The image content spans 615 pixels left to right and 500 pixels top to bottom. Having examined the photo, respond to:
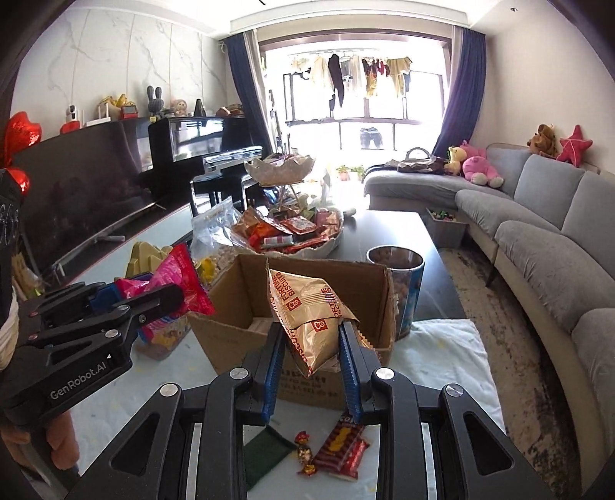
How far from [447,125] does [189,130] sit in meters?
2.523

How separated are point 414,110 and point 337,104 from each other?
3.837 feet

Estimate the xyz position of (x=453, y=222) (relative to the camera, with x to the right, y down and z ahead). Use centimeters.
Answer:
(96.4, -28.6, 137.7)

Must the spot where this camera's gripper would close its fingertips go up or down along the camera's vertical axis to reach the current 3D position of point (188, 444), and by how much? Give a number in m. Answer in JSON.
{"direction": "down", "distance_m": 0.021}

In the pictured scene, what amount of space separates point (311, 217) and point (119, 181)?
156.8 centimetres

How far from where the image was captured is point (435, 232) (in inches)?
57.29

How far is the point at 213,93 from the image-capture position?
2.047m

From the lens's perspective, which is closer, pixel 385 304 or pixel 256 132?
pixel 385 304

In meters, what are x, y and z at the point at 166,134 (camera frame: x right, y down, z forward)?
(-1.076, -0.973, 1.323)

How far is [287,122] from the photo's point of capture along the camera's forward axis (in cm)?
364.3

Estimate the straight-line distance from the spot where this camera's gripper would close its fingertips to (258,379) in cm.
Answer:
5.8

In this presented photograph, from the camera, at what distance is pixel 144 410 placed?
0.160 ft

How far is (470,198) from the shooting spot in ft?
4.145

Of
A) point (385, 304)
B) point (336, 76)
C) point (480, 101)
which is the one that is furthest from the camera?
point (336, 76)

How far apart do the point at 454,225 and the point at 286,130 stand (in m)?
3.406

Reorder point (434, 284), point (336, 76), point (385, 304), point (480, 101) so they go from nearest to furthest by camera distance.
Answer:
point (385, 304), point (434, 284), point (480, 101), point (336, 76)

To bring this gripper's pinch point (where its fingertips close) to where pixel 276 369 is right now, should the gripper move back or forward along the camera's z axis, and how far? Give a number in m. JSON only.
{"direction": "back", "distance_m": 0.042}

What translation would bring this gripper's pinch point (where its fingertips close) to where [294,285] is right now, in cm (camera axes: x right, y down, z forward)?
(-1.0, -2.5, 0.4)

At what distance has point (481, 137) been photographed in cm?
186.5

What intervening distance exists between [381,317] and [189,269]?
261 millimetres

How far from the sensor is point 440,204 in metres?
1.587

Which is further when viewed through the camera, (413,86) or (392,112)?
(392,112)

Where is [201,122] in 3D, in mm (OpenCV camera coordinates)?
(-977, -1265, 1671)

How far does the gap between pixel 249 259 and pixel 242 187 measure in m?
1.756

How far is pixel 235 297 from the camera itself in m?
0.356

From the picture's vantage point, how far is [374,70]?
7.576ft

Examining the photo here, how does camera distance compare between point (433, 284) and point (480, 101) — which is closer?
point (433, 284)
